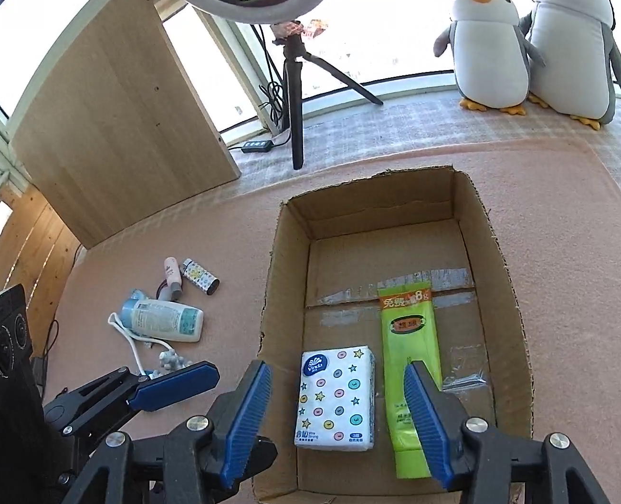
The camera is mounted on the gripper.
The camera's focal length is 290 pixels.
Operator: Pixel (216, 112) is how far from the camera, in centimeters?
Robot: Approx. 53.3 centimeters
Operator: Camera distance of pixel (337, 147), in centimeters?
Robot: Approx. 41.8 centimeters
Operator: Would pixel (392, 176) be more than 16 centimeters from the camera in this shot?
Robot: Yes
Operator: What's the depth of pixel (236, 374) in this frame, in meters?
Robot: Approx. 0.264 meters
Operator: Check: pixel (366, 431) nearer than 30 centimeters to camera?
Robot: Yes
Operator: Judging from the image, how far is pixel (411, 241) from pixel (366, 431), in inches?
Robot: Approx. 6.9 inches
